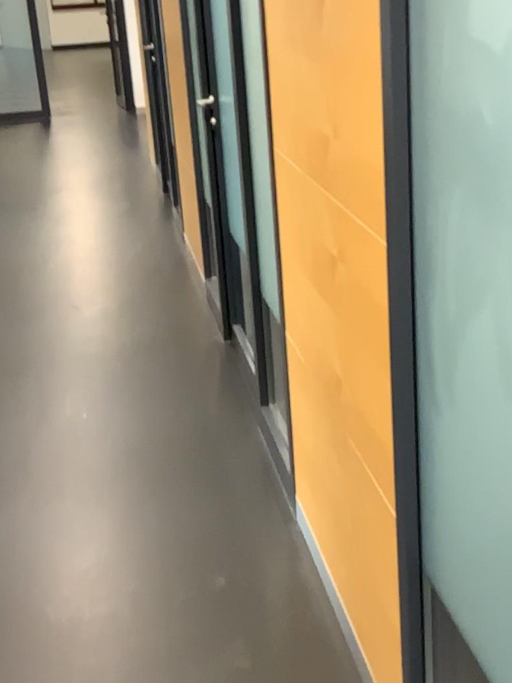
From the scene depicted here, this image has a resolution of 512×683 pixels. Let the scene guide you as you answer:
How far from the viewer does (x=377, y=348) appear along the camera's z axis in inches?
72.8

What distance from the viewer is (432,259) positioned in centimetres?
155

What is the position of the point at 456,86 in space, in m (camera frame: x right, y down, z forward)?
(0.26, -0.33, 1.35)

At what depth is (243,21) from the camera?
2.90 meters

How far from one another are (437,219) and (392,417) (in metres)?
0.45

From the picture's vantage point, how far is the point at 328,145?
6.66 feet

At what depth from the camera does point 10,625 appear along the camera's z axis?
2597 millimetres

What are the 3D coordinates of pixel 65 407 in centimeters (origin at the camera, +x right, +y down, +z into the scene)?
(-69, 24, 385)

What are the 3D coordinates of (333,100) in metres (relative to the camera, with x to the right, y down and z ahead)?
(0.14, -0.45, 1.94)

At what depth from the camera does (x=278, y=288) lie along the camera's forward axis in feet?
8.79

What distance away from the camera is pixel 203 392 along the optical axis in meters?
3.90

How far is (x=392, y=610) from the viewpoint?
203 centimetres

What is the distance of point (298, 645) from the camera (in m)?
2.44
